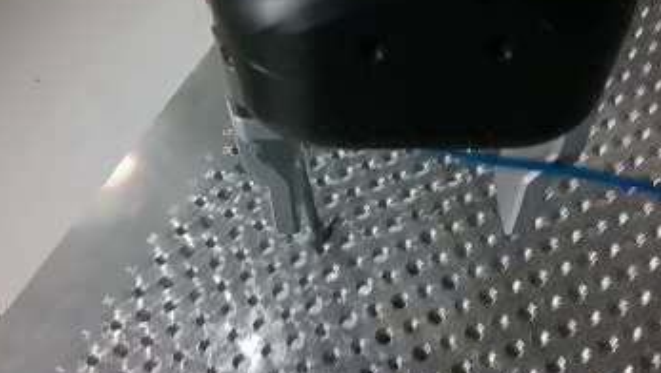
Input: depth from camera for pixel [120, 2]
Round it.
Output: Roughly 158 centimetres.
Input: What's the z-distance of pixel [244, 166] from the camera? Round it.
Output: Roughly 36 centimetres.
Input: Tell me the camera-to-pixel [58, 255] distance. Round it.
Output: Roughly 34 centimetres.
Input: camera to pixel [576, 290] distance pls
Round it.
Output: Roughly 29 centimetres.
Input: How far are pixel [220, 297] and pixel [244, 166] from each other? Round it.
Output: Roughly 8 centimetres.
